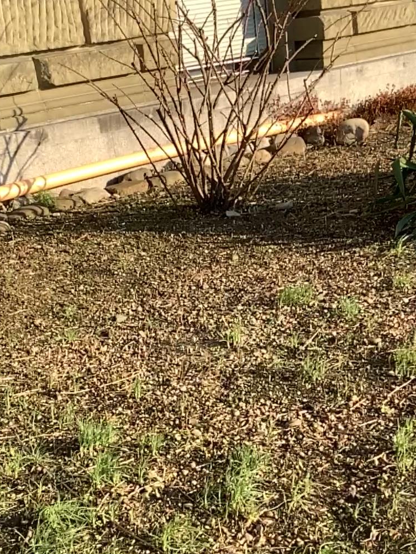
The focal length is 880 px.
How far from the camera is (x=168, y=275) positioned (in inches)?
183

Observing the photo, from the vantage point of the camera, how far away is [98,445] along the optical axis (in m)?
2.87

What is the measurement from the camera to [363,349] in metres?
3.54

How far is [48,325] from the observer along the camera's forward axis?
4055mm

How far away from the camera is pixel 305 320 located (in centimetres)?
391

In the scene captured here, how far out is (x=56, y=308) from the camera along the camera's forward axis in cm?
426

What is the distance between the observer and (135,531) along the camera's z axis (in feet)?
7.90

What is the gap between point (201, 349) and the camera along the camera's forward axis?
12.1 ft

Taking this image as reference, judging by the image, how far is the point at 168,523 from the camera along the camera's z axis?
242 centimetres

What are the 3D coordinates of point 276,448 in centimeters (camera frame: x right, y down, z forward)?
(22, 56, 282)
